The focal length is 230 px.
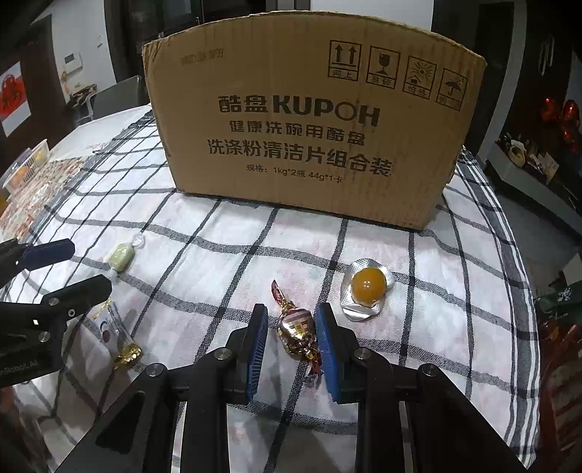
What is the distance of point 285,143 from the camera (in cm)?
14.9

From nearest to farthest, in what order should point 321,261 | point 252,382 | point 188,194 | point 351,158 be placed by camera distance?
point 252,382 < point 351,158 < point 321,261 < point 188,194

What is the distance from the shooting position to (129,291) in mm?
147

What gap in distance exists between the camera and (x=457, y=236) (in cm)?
18.0

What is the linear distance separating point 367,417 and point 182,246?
6.92 inches

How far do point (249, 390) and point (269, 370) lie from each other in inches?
2.42

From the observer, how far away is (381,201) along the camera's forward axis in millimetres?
165

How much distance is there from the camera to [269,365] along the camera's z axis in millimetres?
120

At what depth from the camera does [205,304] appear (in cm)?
14.4

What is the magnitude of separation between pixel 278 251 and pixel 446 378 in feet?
0.46

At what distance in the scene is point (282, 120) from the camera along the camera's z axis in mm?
136

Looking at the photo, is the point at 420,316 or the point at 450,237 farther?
the point at 450,237

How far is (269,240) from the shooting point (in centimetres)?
17.9

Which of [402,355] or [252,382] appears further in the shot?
[402,355]

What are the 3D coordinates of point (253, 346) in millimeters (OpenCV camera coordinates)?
(-15, 44, 83)

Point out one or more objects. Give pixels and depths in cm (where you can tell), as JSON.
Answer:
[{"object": "orange jelly cup", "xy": [367, 287], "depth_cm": 13.8}, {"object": "plastic basket", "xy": [27, 167]}, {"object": "red-and-gold wrapped candy", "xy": [298, 329], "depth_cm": 11.1}]

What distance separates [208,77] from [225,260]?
0.436 feet

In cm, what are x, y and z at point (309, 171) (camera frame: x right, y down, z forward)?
(1.3, -4.7, 16.2)
